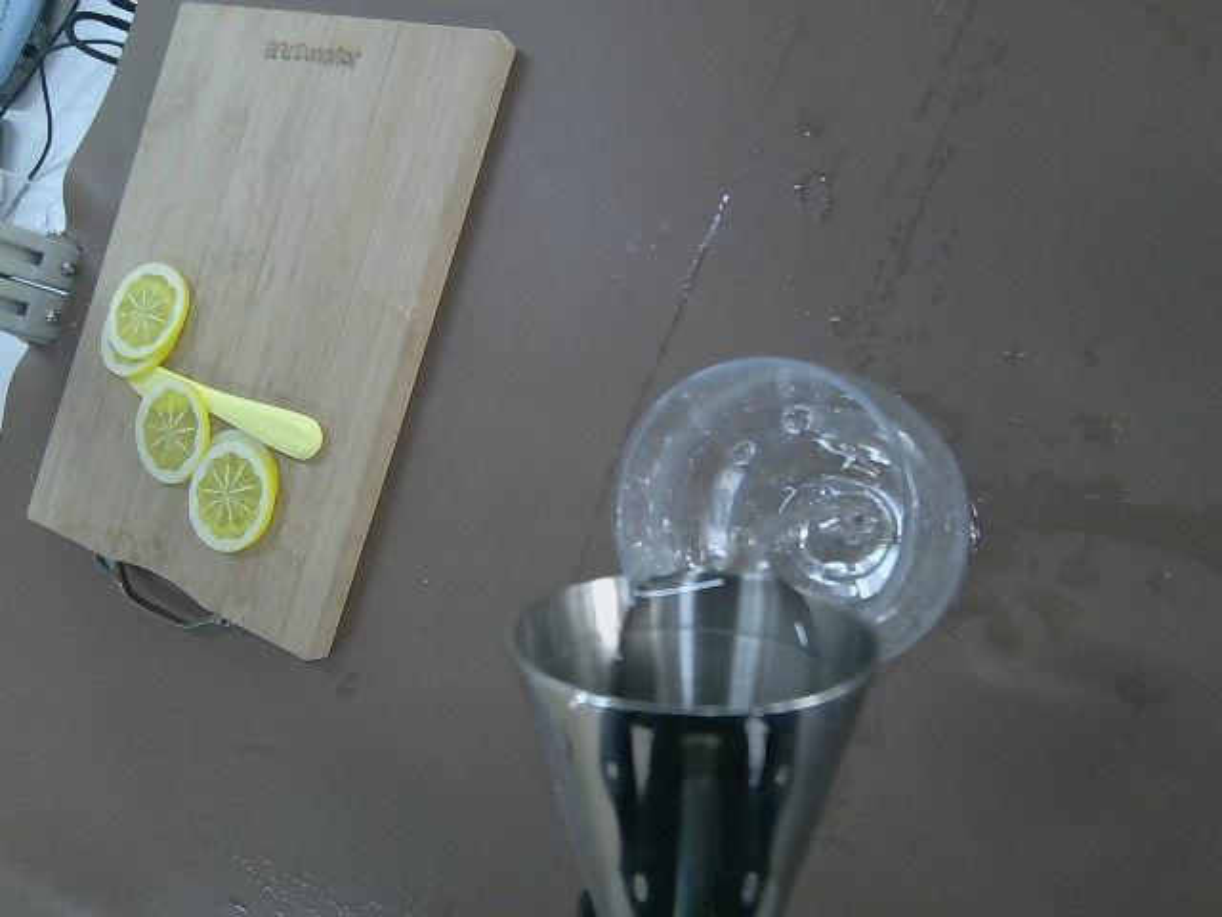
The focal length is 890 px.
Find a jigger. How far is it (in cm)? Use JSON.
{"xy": [684, 803], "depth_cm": 14.1}
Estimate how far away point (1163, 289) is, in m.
0.324
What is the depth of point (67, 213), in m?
0.571
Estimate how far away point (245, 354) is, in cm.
48.2
